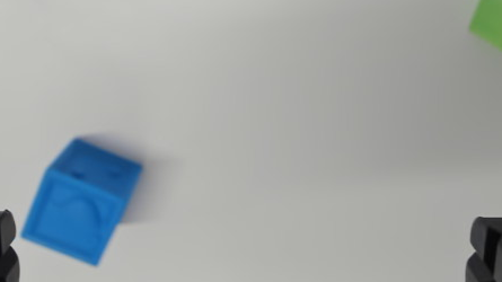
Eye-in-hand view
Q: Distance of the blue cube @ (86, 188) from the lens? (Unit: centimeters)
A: 36.5 centimeters
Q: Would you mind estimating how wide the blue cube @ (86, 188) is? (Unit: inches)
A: 2.1 inches
